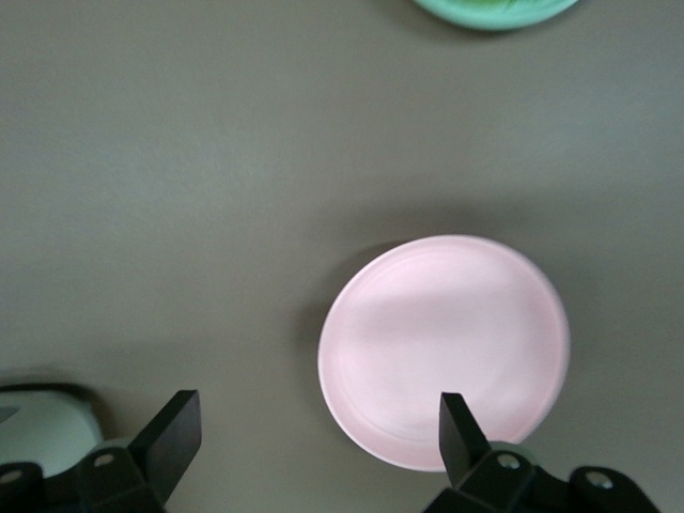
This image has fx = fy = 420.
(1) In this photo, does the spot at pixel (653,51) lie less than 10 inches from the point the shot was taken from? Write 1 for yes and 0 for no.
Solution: 0
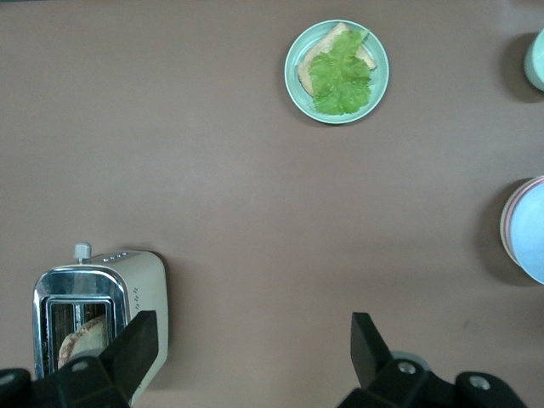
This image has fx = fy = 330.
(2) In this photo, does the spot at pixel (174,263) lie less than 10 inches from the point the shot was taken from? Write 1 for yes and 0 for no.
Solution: 0
